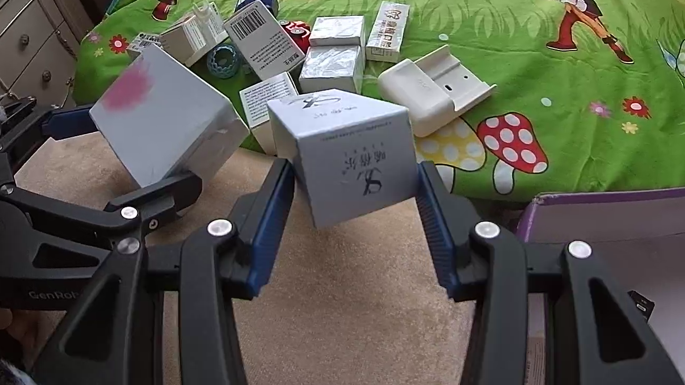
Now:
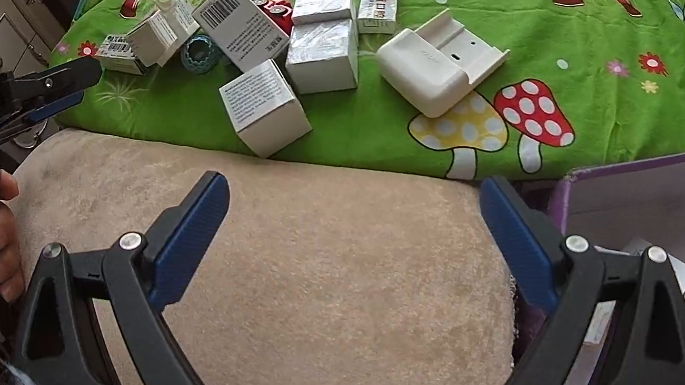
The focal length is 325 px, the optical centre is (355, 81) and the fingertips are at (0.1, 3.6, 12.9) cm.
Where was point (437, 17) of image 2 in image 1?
[436, 52]
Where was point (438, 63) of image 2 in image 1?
[430, 91]
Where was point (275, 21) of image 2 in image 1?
[294, 40]
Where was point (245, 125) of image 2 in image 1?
[258, 123]
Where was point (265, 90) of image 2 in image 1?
[279, 96]
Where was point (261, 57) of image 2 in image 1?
[279, 69]
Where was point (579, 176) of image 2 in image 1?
[547, 200]
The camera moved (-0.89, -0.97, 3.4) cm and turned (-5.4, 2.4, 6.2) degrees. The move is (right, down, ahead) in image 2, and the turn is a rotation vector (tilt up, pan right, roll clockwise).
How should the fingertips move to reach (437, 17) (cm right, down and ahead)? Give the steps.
In image 1: (436, 52)
Lens distortion: small
Corrected for the turn = (436, 52) rotated by (5.4, -2.4, -6.2) degrees = (417, 13)
Parallax in x = 417 - 437 = -20 px
Pixels from centre = 417 - 355 = 62 px
Depth = (focal length · move right - pixels from centre · move ahead) / parallax = (325 · (-0.89) - 62 · 3.4) / (-20) = (-289.25 - 210.8) / (-20) = -500.05 / (-20) = 25.0 cm
Right of the camera ≈ 6.5 cm
Down from the camera ≈ -5.1 cm
Offset = (right, down, depth) - fingertips = (6.5, -5.1, 25.0) - (0.1, 3.6, 12.9) = (6.4, -8.7, 12.1) cm
Is that point where the fingertips would close? no
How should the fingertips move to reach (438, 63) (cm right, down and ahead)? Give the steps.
In image 1: (430, 91)
Lens distortion: small
Corrected for the turn = (430, 91) rotated by (5.4, -2.4, -6.2) degrees = (415, 53)
Parallax in x = 415 - 438 = -23 px
Pixels from centre = 415 - 355 = 60 px
Depth = (focal length · move right - pixels from centre · move ahead) / parallax = (325 · (-0.89) - 60 · 3.4) / (-23) = (-289.25 - 204) / (-23) = -493.25 / (-23) = 21.4 cm
Right of the camera = (x - centre x) · depth / focal length = (438 - 355) · 21.4 / 325 = 5.5 cm
Down from the camera = (y - centre y) · depth / focal length = (63 - 81) · 21.4 / 325 = -1.2 cm
Offset = (right, down, depth) - fingertips = (5.5, -1.2, 21.4) - (0.1, 3.6, 12.9) = (5.4, -4.8, 8.5) cm
Is that point where the fingertips would close? no
